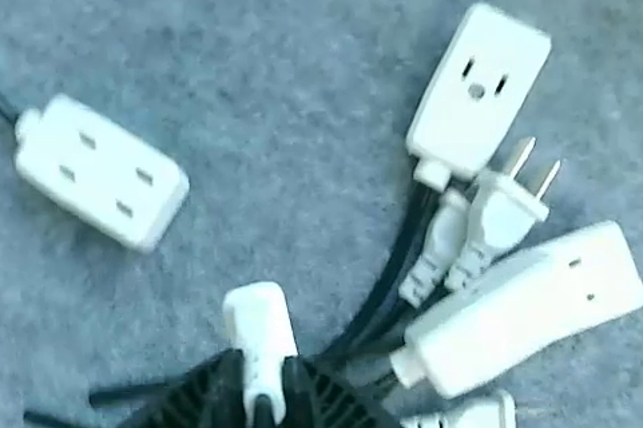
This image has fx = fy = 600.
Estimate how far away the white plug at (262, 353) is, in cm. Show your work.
Actual span ≈ 1.2 cm
Edge pixels: (243, 358), (296, 346)
Span in pixels = sqrt((296 - 243)^2 + (358 - 346)^2) = 54 px
Depth = focal length * actual span / span in pixels = 600 * 1.2 / 54 = 13.3 cm
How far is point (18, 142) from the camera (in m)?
0.20
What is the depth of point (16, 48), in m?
0.21
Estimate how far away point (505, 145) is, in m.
0.21
